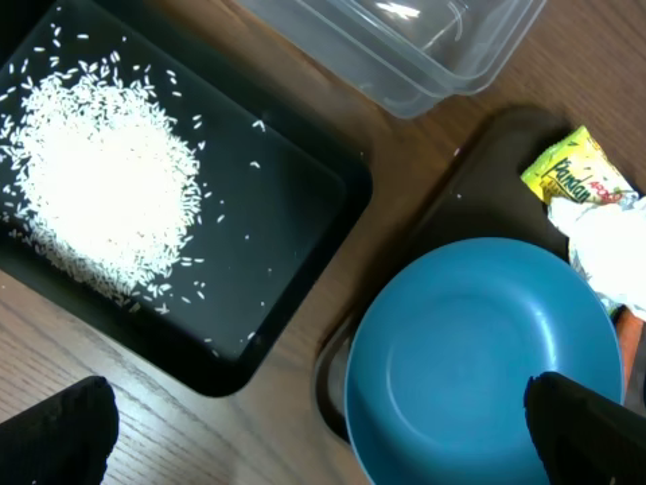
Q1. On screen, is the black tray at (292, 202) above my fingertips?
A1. yes

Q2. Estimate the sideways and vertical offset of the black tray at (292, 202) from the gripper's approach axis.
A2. 0.018 m left, 0.043 m down

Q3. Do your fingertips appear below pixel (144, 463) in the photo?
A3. no

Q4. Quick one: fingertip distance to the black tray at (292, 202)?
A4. 0.239 m

